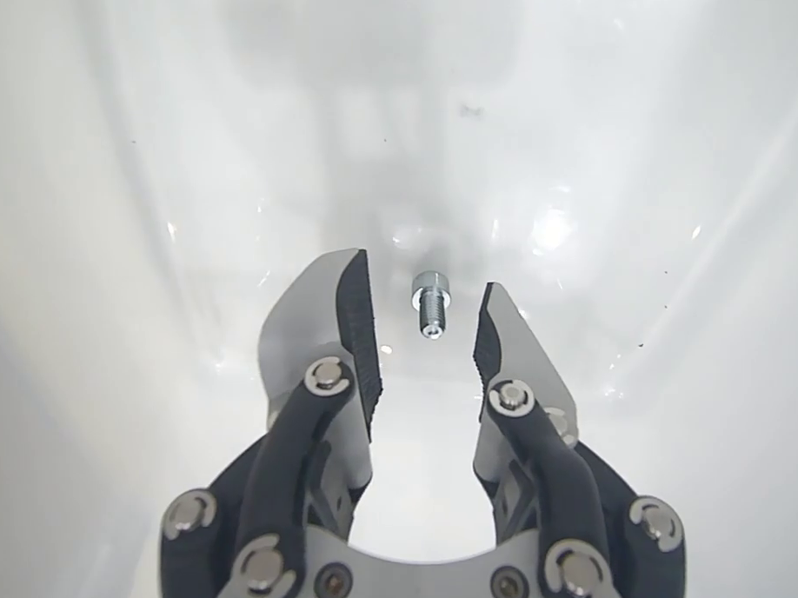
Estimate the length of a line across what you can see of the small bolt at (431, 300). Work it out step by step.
Actual size ≈ 2.2 cm
Opposite edges: (431, 270), (431, 339)
Apparent size = 339 - 270 = 69 px
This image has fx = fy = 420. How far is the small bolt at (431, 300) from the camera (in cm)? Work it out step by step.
Depth = focal length · actual size / apparent size = 420 · 2.2 / 69 = 13.4 cm
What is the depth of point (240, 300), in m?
0.14
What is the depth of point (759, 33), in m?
0.09
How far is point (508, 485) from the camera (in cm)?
8.1
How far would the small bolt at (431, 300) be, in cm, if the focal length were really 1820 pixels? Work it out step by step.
Depth = focal length · actual size / apparent size = 1820 · 2.2 / 69 = 58.0 cm
